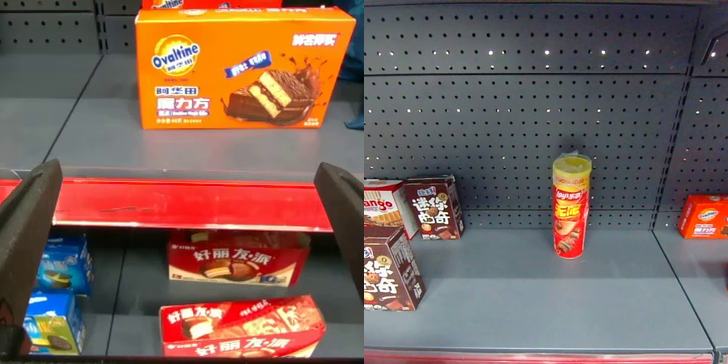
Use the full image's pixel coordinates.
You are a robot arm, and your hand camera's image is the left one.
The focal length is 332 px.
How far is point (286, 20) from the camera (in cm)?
25.4
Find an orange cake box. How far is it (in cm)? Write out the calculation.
Pixel: (243, 67)
Edges: (137, 68), (339, 68)
Span in the image = 339 - 137 = 202 px
Real span ≈ 17.0 cm
Depth = focal length × real span / span in the image = 332 × 17.0 / 202 = 27.9 cm
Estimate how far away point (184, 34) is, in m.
0.262
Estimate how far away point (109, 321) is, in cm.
58.9
